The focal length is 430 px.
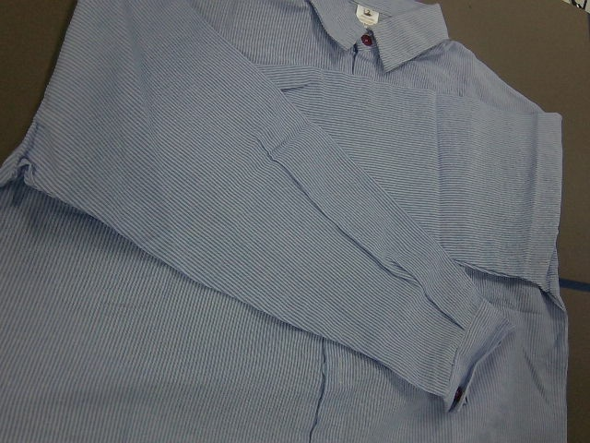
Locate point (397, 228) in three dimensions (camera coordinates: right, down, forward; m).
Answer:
(0.097, 0.004, 0.407)

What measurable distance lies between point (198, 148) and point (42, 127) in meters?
0.112

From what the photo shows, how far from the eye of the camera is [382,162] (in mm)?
421

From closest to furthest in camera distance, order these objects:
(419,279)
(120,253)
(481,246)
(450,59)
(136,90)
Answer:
1. (120,253)
2. (136,90)
3. (419,279)
4. (481,246)
5. (450,59)

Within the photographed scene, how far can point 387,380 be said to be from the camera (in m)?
0.367

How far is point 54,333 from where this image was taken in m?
0.292

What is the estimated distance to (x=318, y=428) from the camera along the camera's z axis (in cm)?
34.1

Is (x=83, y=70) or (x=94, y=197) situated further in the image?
(x=83, y=70)

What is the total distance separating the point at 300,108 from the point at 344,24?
4.30 inches

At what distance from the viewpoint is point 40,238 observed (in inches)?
11.86

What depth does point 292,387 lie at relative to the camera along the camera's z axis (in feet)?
1.112

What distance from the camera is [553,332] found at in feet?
1.472

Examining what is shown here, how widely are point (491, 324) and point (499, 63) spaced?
1.039 feet

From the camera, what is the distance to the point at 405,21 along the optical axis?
1.537 feet

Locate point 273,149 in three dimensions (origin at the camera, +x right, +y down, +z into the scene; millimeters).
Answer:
(-20, -66, 379)

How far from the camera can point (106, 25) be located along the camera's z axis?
35.1 cm

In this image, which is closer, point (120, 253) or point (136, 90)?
point (120, 253)

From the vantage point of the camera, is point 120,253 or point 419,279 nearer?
point 120,253

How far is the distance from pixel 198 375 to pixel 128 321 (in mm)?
64

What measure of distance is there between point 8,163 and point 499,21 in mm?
558

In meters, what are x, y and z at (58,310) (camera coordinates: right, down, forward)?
(-0.164, 0.060, 0.296)

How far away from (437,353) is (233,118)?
0.905 feet

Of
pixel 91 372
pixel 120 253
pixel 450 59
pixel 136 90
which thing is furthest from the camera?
pixel 450 59
